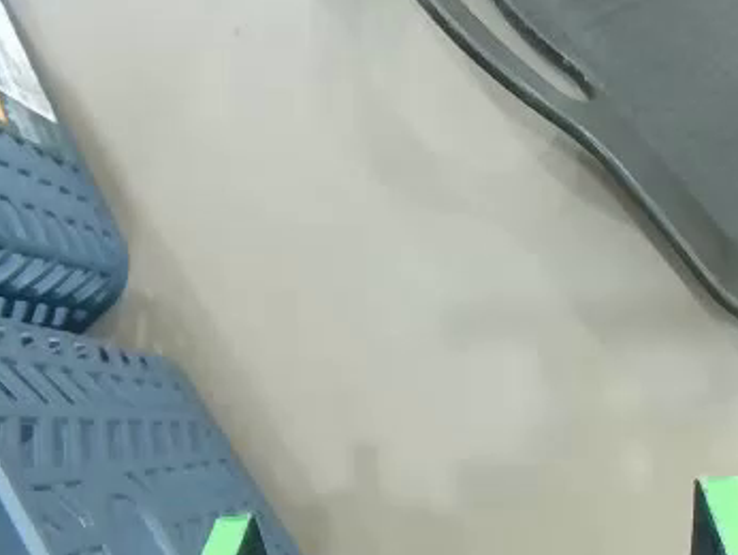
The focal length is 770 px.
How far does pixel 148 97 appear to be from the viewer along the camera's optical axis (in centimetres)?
29.3

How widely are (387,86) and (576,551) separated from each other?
16.9 centimetres

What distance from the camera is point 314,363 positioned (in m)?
0.26

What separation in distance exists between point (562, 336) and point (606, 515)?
0.193 ft

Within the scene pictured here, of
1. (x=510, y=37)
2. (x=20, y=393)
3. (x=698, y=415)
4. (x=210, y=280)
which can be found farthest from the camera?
(x=210, y=280)

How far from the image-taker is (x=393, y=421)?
25.0 centimetres

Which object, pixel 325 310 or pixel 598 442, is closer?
pixel 598 442

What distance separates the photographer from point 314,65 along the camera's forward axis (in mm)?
275

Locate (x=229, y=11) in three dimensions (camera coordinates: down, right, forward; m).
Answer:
(-0.104, -0.055, 0.288)

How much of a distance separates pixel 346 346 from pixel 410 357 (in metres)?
0.02

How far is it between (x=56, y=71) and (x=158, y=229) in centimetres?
9.4

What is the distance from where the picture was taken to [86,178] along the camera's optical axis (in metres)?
0.29

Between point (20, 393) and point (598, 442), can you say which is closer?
point (20, 393)

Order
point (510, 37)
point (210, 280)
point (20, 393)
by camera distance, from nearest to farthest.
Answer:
point (20, 393)
point (510, 37)
point (210, 280)

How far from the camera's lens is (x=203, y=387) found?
27.0 centimetres

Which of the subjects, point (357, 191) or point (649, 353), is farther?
point (357, 191)

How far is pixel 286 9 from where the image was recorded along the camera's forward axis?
0.28 metres

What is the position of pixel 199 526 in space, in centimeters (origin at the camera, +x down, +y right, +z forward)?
(6.8, -4.7, 20.3)

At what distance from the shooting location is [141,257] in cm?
28.4

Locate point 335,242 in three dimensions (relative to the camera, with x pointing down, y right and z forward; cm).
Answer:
(-1.2, -1.1, 26.4)

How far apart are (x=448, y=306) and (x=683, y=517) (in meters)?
0.10

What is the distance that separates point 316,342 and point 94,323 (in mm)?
91

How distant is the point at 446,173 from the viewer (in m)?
0.26
